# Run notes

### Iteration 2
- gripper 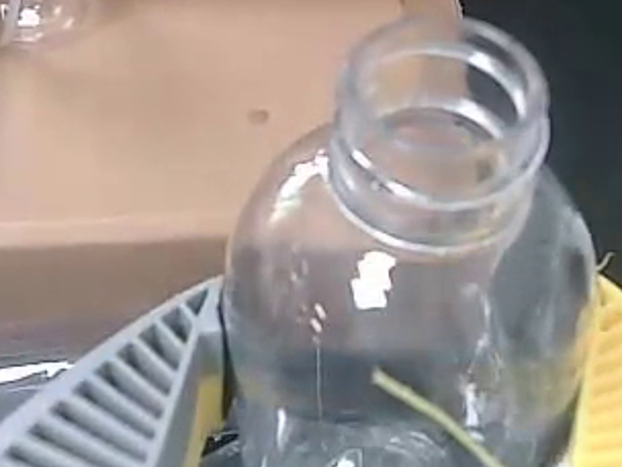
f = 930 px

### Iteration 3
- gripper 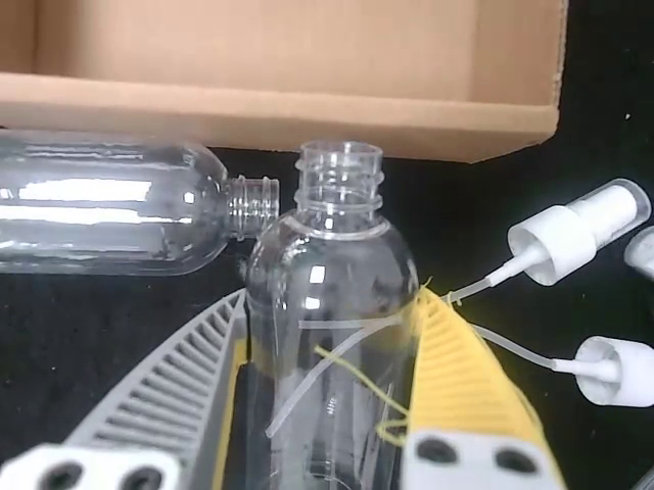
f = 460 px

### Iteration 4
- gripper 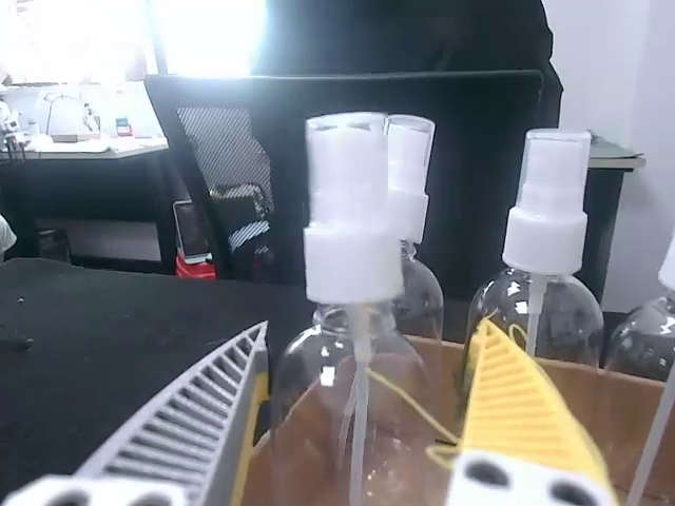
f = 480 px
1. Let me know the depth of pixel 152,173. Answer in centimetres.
195.6 centimetres
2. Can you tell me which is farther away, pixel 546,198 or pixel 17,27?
pixel 17,27
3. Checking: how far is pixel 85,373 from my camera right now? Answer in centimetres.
29.9 centimetres
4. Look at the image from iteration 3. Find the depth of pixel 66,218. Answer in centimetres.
14.4 centimetres
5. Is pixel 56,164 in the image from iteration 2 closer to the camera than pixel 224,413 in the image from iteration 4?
no
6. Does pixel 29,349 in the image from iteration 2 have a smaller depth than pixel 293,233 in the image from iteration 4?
yes
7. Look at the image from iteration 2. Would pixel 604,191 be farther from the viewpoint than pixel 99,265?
yes
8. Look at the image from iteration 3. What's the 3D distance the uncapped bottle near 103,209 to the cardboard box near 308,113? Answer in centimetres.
7.3 centimetres
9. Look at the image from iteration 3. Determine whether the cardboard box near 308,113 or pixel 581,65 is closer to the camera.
the cardboard box near 308,113
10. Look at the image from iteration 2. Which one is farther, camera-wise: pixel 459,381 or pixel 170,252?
pixel 170,252
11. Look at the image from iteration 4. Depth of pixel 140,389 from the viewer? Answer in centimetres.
28.4 centimetres
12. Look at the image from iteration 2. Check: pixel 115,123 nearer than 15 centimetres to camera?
no
